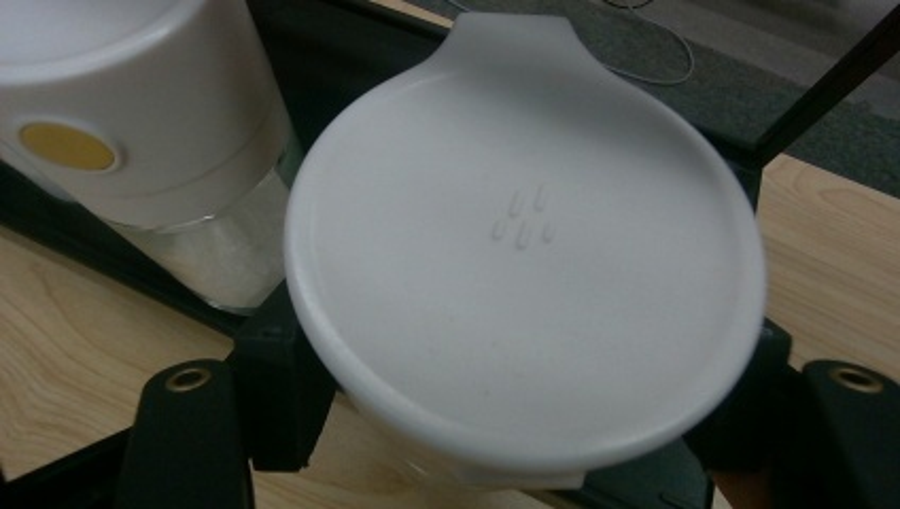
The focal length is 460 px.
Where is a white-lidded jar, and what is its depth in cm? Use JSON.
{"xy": [145, 121], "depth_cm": 8.8}
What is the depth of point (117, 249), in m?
0.198
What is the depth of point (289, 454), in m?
0.073
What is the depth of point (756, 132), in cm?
112.9
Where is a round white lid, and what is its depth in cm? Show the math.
Position in the image: (527, 270)
Edges: (287, 248), (763, 286)
Apparent span = sqrt((763 - 287)^2 + (286 - 248)^2) = 478 px
Actual span ≈ 7.0 cm
Depth = focal length * actual span / apparent span = 460 * 7.0 / 478 = 6.7 cm
